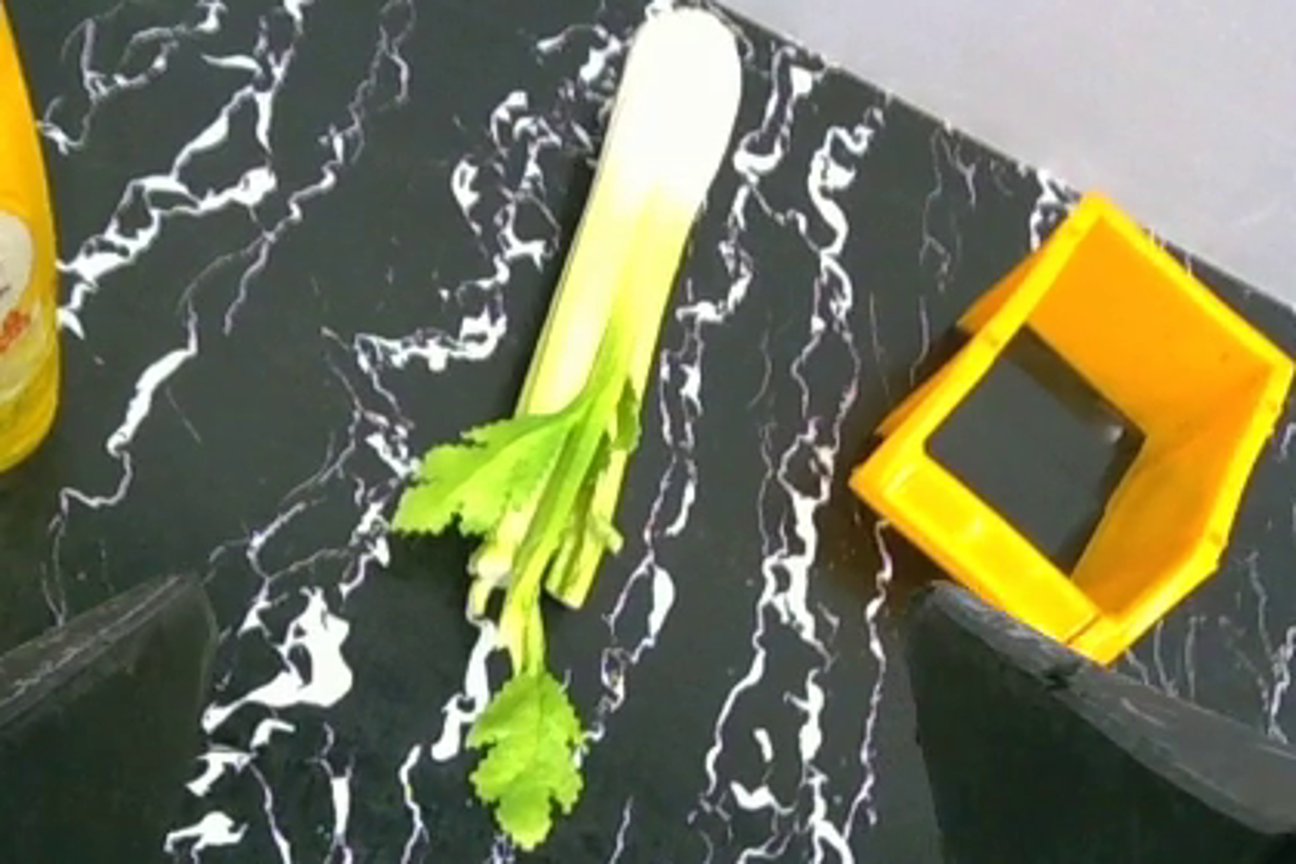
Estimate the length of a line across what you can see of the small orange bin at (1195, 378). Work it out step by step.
Real span ≈ 12.8 cm
Edges: (963, 330), (1220, 552)
Span in pixels = √((1220 − 963)² + (552 − 330)²) = 340 px
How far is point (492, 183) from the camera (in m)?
0.517
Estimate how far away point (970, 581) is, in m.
0.464
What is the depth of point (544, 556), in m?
0.408
